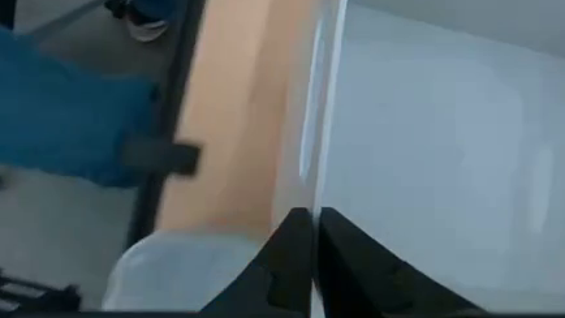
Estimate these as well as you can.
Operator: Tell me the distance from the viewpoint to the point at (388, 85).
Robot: 199 millimetres
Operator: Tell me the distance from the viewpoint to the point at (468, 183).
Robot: 204 millimetres
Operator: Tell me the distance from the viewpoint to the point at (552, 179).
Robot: 216 millimetres
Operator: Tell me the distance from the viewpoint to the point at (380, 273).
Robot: 71 millimetres
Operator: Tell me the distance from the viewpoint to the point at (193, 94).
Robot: 309 millimetres
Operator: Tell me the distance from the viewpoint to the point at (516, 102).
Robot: 215 millimetres
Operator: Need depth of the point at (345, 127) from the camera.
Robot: 192 millimetres
